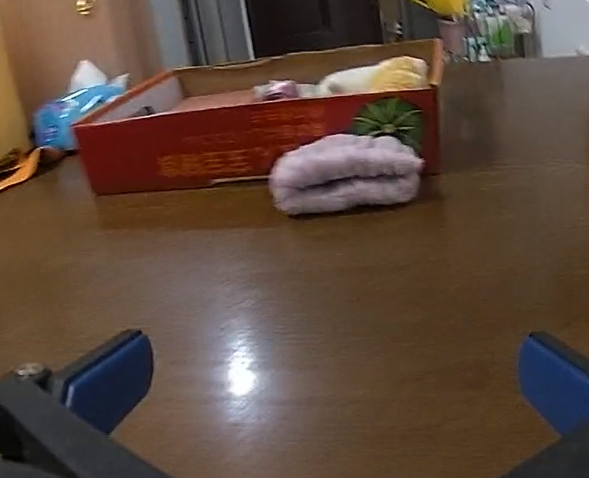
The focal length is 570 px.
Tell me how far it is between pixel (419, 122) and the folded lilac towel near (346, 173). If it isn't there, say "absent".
It's about 7.6 centimetres.
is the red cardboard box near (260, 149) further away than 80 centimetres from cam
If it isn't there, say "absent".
no
